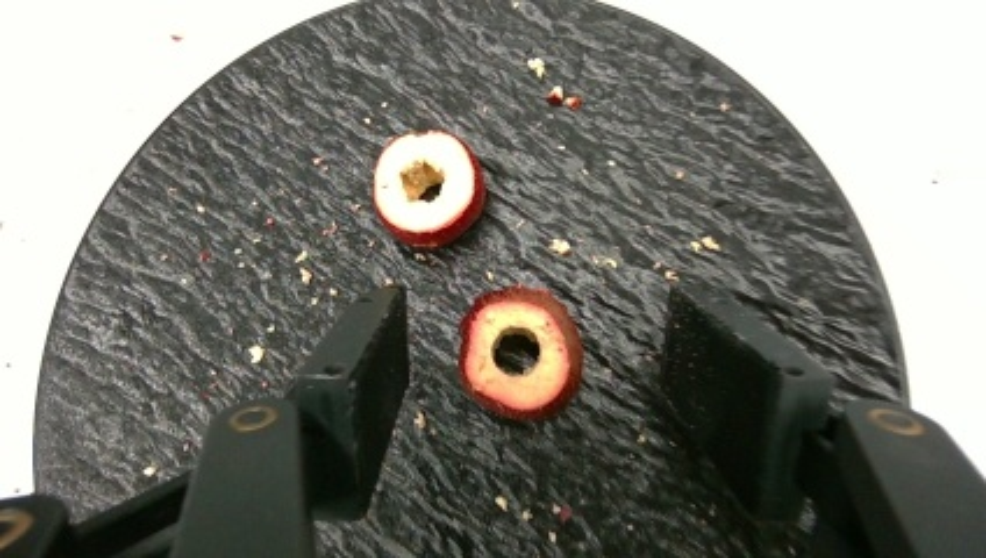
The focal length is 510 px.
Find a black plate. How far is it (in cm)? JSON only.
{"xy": [682, 166], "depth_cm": 12.9}
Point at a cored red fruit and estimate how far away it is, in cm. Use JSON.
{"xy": [519, 317], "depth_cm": 11.4}
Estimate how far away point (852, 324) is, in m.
0.112
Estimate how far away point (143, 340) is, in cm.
13.9
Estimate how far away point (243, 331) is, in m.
0.141
